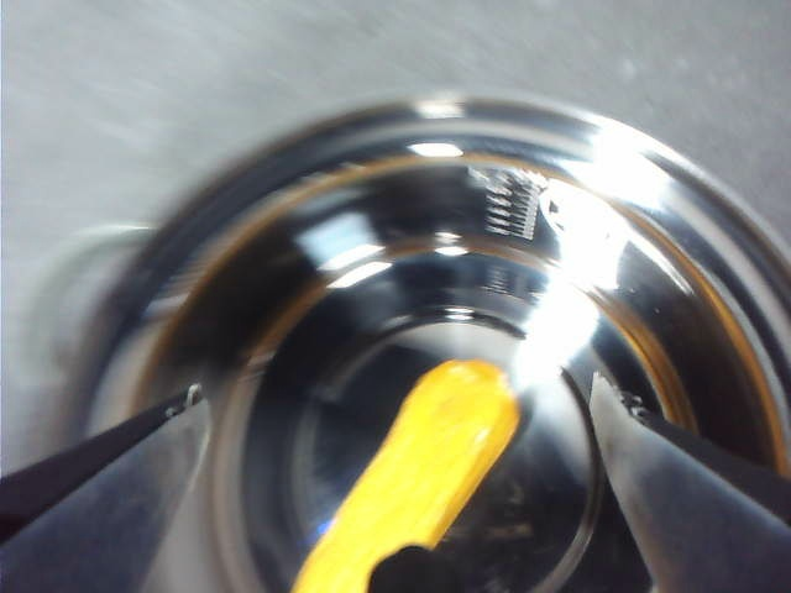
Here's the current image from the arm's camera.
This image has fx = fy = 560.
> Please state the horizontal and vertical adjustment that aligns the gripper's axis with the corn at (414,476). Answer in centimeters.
0.4 to the right; 6.1 down
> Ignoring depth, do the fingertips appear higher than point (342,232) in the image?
No
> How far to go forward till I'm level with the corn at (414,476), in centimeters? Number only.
4.7
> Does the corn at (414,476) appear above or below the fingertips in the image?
Below
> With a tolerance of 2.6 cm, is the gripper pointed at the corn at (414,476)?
No
